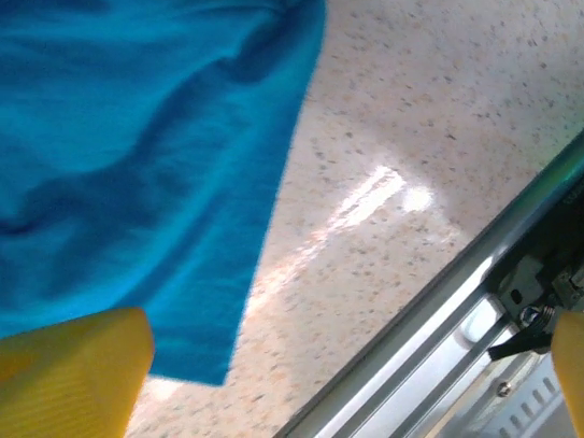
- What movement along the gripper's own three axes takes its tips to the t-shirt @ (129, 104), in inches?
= left: 3.1, up: 1.1, forward: 3.0
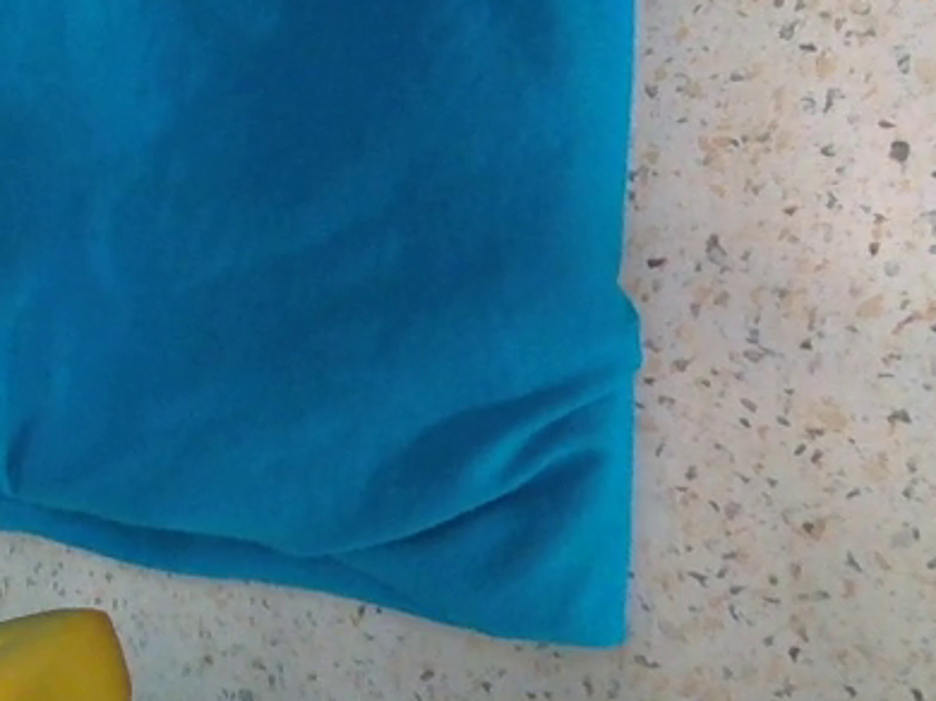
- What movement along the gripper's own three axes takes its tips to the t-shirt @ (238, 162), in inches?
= left: 3.1, up: 0.5, forward: 5.2
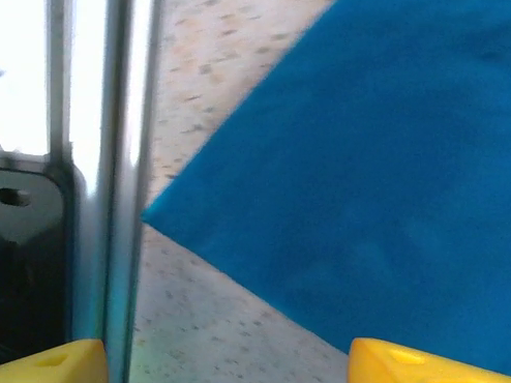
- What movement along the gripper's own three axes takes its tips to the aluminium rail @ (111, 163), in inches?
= left: 1.6, up: 0.9, forward: 2.7
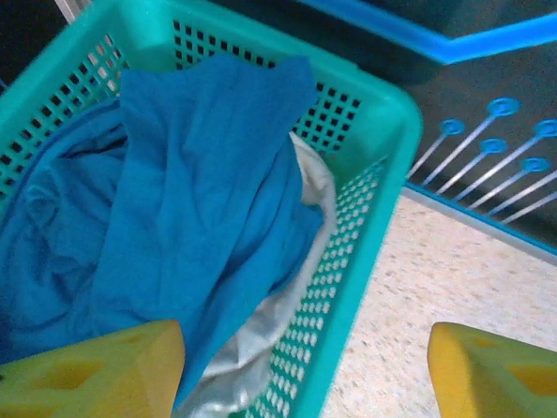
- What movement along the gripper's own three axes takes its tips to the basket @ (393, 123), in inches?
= right: 2.6, up: 0.1, forward: 8.3
